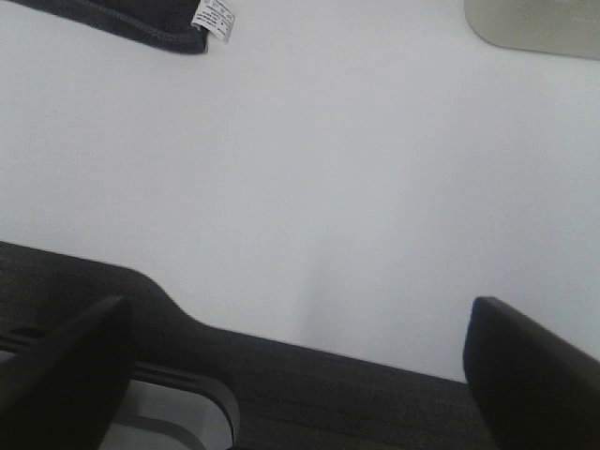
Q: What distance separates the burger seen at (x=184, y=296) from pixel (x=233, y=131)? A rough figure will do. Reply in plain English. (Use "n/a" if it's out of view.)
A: n/a
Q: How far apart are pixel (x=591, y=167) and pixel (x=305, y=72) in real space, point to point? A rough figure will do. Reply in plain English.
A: That's roughly 21 cm.
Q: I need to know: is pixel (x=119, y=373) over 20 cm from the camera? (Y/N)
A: N
